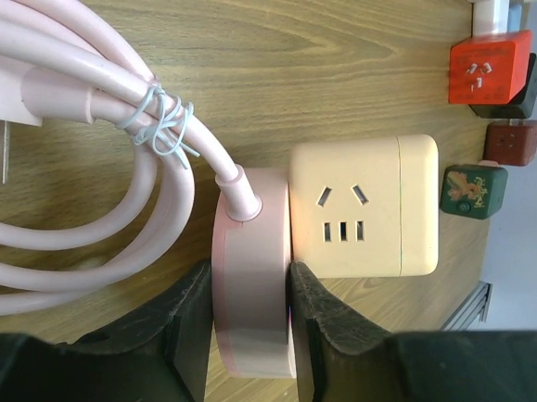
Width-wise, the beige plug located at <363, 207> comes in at 6 cm.
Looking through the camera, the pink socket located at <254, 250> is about 14 cm away.
